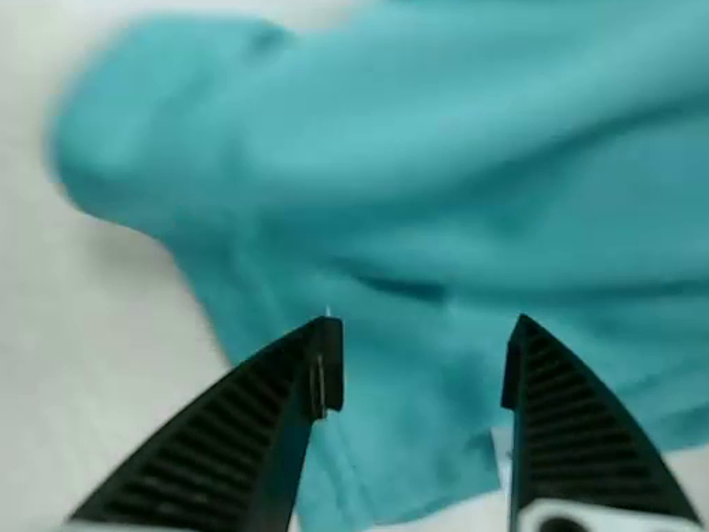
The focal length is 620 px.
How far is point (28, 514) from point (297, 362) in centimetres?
13.2

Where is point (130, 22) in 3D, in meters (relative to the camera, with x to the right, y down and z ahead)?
(-0.057, -0.063, 0.162)

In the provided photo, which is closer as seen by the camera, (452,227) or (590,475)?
(590,475)

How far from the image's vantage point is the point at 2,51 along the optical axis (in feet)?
0.551

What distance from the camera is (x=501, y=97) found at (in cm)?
14.7

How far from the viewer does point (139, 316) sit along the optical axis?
6.98 inches

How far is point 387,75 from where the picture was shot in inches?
5.96

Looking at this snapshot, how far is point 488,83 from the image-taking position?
0.148 meters

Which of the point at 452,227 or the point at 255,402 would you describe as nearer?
the point at 255,402

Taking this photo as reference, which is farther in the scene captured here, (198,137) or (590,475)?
(198,137)

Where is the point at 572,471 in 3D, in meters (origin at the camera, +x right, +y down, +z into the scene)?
(0.031, 0.029, 0.088)

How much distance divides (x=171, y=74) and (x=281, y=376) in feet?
0.295

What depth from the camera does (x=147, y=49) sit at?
0.161 m

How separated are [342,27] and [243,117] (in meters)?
0.033

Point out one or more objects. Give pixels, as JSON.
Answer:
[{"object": "teal shirt", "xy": [554, 125]}]

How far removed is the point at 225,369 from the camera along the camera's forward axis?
177 millimetres

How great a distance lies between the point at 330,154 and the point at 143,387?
0.088 m

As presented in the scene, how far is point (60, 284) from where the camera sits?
17.8 centimetres
